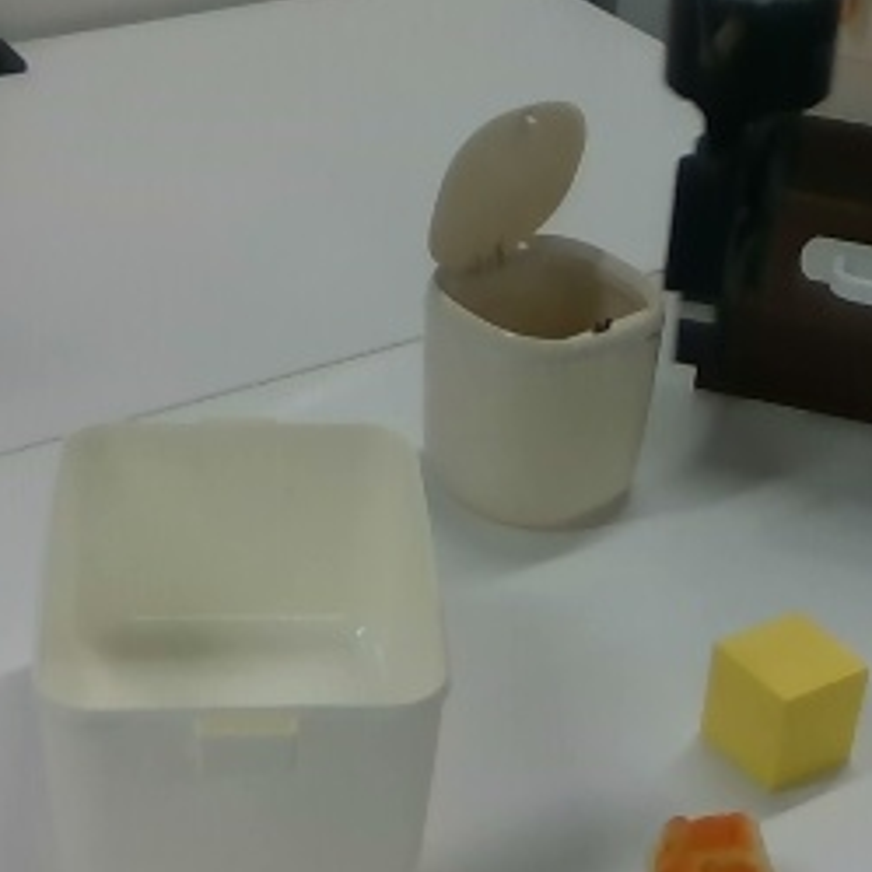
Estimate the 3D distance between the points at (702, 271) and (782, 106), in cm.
7.7
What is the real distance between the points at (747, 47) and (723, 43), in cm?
1.0
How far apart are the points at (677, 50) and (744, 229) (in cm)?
8.2
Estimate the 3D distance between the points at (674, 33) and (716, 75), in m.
0.03
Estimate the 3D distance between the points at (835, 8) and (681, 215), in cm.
10.8
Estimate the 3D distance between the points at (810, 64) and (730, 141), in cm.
4.7
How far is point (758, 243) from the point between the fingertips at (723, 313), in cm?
4.7
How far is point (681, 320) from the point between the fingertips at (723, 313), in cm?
5.4
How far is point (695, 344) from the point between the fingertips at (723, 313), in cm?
5.6
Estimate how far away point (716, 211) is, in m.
0.89
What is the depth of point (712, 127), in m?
0.91
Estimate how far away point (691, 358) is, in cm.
95.6
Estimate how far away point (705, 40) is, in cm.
89.5
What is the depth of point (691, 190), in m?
0.89
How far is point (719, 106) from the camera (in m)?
0.91
